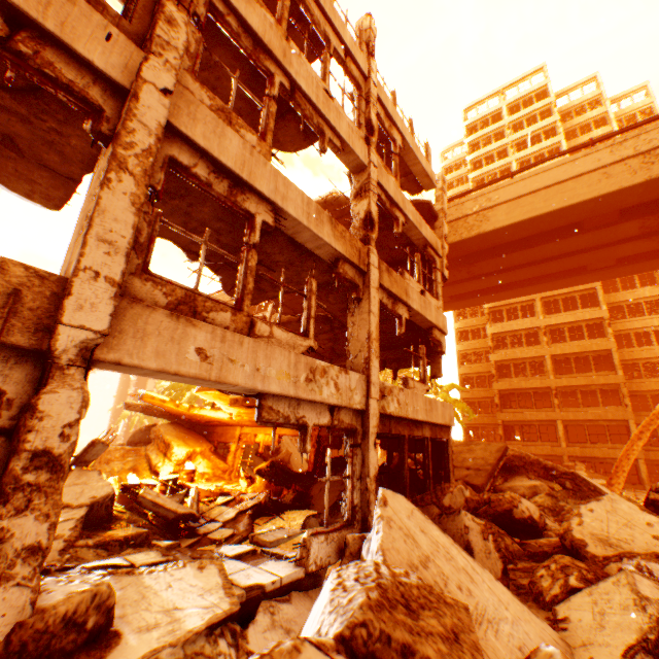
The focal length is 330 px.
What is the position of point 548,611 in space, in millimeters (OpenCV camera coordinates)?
(2983, 3839, 4492)

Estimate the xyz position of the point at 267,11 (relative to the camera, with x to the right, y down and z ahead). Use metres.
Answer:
(-1.18, -6.03, 6.26)

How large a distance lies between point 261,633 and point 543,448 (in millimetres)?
33920

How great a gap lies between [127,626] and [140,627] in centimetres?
11

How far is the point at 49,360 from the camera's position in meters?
2.74

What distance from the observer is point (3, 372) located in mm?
2594

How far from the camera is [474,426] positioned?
3866 cm

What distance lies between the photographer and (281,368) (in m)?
4.84

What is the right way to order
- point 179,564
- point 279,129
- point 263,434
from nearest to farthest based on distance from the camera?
point 179,564
point 279,129
point 263,434

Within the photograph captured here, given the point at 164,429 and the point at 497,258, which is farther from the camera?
the point at 497,258

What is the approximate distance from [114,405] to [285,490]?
56.3 metres

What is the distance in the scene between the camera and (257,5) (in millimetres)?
5855

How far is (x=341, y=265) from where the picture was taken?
679 cm

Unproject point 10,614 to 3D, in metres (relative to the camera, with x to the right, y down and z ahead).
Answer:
(-2.22, 1.98, 2.30)

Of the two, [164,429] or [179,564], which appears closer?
[179,564]

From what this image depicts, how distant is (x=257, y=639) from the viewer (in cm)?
349

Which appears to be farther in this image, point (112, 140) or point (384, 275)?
point (384, 275)

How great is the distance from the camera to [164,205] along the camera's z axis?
5684 millimetres

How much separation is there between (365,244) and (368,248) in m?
0.17

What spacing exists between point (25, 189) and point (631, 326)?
44.0 meters

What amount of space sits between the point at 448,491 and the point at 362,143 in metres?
8.47

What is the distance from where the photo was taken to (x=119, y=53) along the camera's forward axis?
3.69 meters

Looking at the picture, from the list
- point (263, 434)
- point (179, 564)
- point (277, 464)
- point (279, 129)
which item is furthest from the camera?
point (263, 434)
